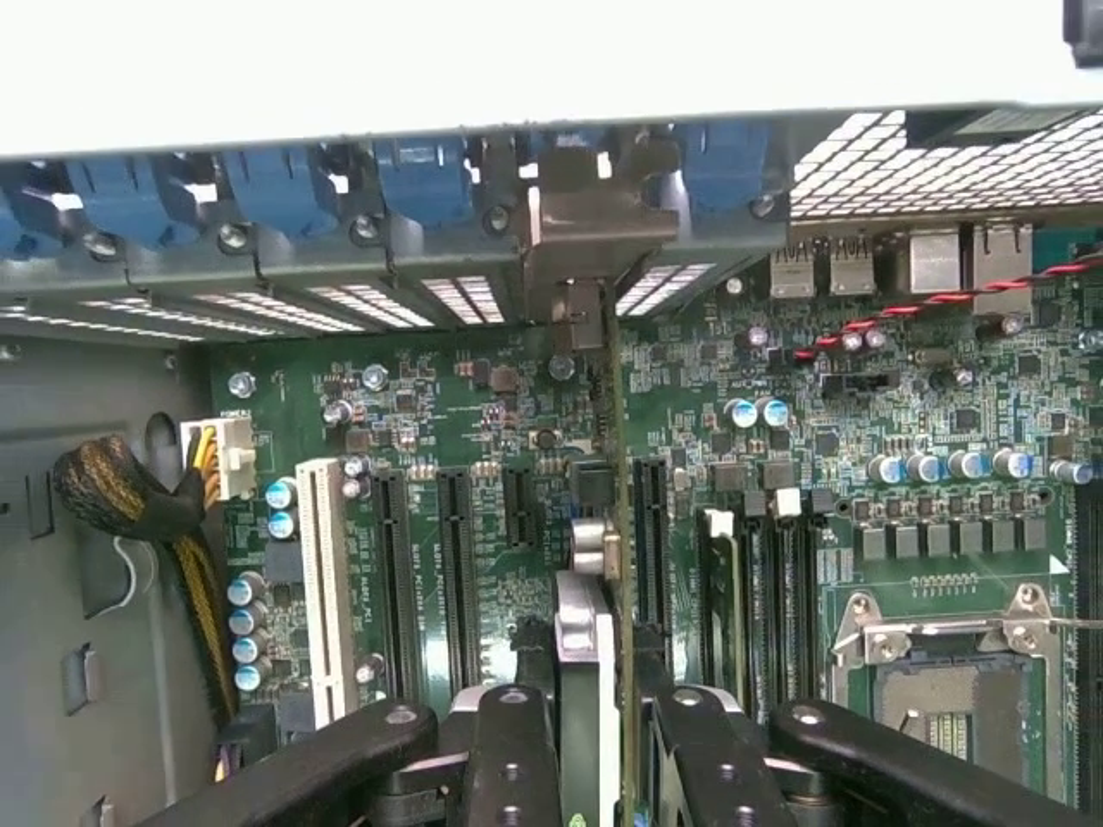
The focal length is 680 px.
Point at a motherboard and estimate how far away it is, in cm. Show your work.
Position in the image: (879, 490)
Opposite edges: (261, 487), (1081, 541)
Span in pixels = √((1081 - 261)² + (541 - 487)²) = 822 px
True span ≈ 26.5 cm
Depth = focal length × true span / span in pixels = 680 × 26.5 / 822 = 21.9 cm
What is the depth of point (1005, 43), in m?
0.064
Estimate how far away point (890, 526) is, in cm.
21.6
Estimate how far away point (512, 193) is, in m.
0.105
